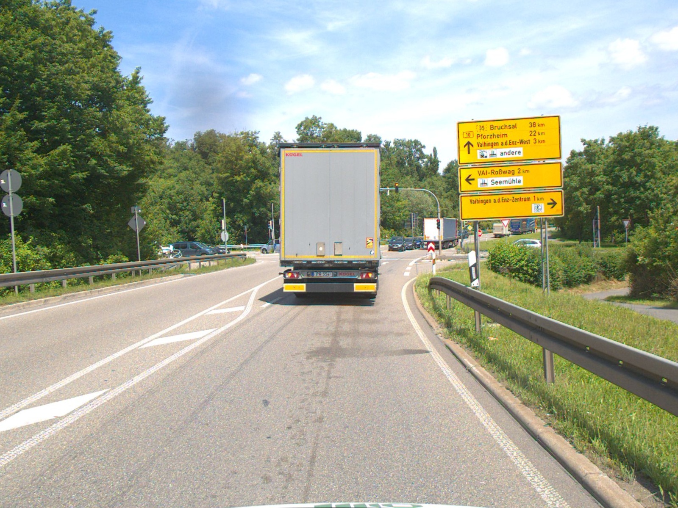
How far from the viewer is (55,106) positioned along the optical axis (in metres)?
23.5

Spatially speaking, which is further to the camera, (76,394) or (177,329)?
(177,329)

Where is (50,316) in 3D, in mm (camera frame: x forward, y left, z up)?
(14375, 6092, -1267)

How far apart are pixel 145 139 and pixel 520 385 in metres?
23.6

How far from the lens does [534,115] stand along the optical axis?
20.5 m

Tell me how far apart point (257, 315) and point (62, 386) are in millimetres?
7809

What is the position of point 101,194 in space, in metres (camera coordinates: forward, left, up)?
(29.88, 10.42, 2.49)

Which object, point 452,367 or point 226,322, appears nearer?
point 452,367

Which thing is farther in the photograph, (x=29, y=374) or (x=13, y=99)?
(x=13, y=99)

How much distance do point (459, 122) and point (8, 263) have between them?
14489 millimetres

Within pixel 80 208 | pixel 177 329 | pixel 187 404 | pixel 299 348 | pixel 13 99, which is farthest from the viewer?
pixel 80 208

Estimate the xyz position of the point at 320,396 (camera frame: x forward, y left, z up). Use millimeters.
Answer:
(6997, 191, -1392)

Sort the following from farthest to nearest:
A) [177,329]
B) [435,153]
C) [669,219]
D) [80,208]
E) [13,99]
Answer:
[669,219]
[80,208]
[13,99]
[435,153]
[177,329]

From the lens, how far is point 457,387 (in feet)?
24.6

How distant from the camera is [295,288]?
17.1 metres

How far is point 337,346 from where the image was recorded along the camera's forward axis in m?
10.3

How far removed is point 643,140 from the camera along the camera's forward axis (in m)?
75.7

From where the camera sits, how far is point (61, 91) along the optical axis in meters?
23.5

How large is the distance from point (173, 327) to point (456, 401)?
286 inches

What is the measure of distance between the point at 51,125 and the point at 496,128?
48.5ft

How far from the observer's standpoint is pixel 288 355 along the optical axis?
9580mm

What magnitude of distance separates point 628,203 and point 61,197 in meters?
65.4

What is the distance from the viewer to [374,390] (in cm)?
731
